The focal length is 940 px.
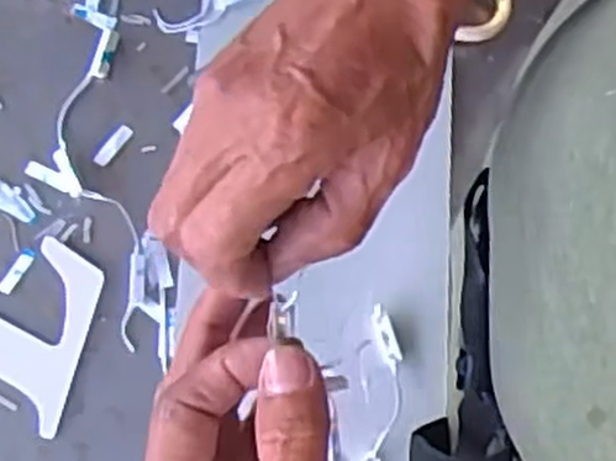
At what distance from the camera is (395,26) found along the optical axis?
298 millimetres

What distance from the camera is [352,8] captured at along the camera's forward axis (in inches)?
11.76

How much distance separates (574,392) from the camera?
0.945 feet

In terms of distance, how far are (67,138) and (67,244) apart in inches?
2.24

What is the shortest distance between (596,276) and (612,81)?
6.1 cm

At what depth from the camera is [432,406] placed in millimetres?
468

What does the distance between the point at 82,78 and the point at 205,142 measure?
0.742ft

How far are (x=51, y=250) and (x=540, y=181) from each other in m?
0.273

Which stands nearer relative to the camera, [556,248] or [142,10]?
[556,248]

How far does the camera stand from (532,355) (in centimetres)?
30.2

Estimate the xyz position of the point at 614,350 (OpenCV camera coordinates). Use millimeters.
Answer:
(89, 35, 274)

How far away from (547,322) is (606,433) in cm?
3.8

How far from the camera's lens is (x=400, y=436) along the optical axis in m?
0.465

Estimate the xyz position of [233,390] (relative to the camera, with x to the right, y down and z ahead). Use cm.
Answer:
(-2.5, 5.4, 31.8)

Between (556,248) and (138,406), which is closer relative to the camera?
(556,248)

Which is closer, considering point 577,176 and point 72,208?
point 577,176

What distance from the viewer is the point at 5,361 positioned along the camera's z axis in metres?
0.468

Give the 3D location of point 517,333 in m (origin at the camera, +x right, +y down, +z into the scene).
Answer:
(0.069, 0.034, 0.308)

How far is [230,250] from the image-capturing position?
0.964 feet

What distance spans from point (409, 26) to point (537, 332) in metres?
0.106

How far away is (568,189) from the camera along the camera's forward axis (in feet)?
0.963
